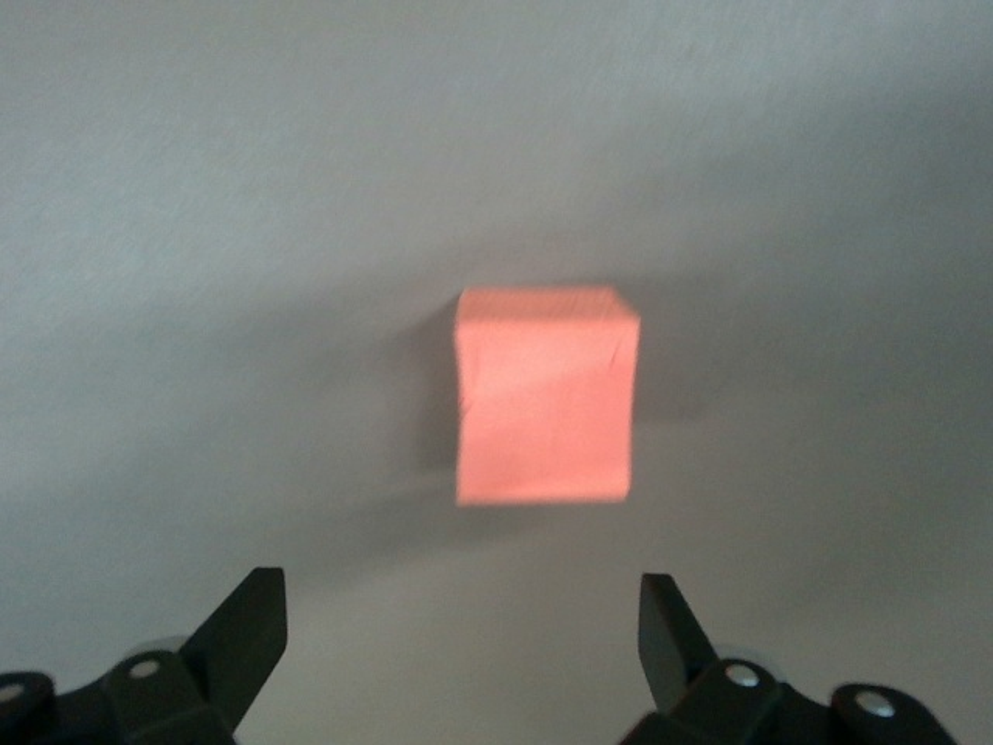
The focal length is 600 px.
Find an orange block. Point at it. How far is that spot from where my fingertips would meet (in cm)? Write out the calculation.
Where the fingertips would meet: pixel (463, 606), depth ≈ 16.4 cm
Orange block: pixel (546, 353), depth ≈ 19.0 cm
Ahead = object depth - fingertip depth = 19.0 - 16.4 = 2.6 cm
Right of the fingertips ≈ 2.5 cm
Down from the fingertips ≈ -7.0 cm
Distance = √(ahead² + right² + down²) = √(2.6² + 2.5² + (-7.0)²) = 7.9 cm
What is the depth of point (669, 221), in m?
0.23
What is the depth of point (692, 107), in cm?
22.1
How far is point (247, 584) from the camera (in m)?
0.14
